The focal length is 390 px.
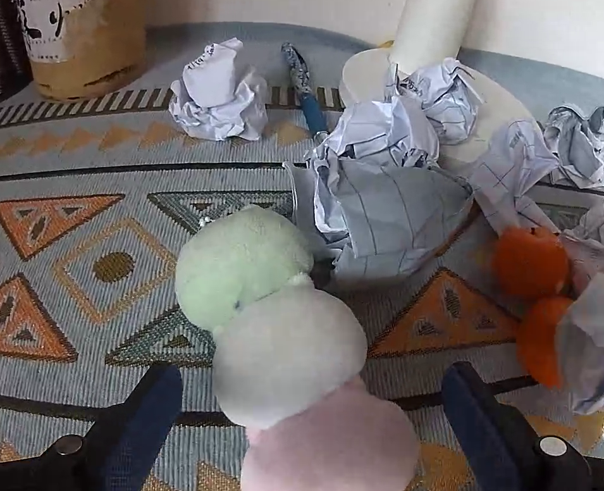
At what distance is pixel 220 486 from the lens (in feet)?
0.355

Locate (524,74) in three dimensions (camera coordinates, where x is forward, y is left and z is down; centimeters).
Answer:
(31.9, -22.3, -17.5)

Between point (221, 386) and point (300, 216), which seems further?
point (300, 216)

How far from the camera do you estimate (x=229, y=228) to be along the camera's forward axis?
0.126 meters

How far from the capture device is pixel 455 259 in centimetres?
18.0

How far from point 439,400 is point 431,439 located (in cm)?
1.6

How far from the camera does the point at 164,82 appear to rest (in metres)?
0.252

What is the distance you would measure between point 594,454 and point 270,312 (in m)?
0.160

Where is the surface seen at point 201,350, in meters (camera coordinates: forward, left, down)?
(0.138, 0.038, 0.039)

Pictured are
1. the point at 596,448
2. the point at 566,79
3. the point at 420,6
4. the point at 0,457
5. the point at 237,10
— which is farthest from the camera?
the point at 566,79

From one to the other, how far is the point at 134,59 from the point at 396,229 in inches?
9.32

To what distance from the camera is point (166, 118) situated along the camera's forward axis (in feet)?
0.736

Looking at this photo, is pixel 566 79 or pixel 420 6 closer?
pixel 420 6

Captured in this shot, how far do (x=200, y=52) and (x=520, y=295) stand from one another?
28.4 cm

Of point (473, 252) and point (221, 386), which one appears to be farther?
point (473, 252)

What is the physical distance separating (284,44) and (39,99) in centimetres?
20.1

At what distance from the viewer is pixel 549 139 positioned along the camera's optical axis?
0.744 feet

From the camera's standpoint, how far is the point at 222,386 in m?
0.108

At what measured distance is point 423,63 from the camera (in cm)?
25.3

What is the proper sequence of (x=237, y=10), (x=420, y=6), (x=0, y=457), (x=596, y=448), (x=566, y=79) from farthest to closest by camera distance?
(x=566, y=79), (x=237, y=10), (x=420, y=6), (x=596, y=448), (x=0, y=457)

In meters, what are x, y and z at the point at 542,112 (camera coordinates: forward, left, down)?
(0.304, -0.228, -0.130)

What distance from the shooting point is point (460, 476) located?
11.6 cm

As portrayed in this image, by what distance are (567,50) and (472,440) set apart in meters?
0.420
